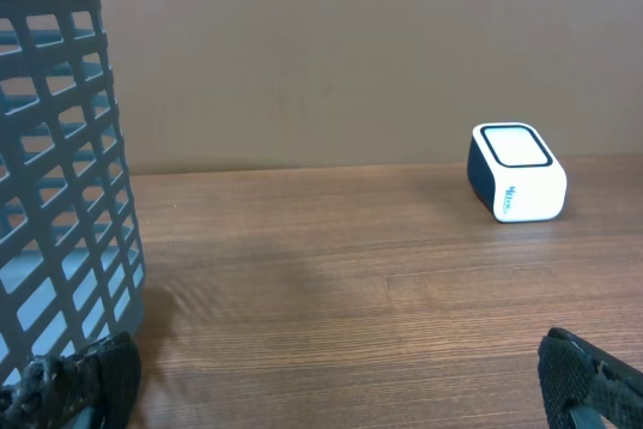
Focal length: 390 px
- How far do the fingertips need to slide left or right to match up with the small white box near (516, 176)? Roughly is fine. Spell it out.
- right twenty centimetres
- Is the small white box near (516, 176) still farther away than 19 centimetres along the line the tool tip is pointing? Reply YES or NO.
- YES
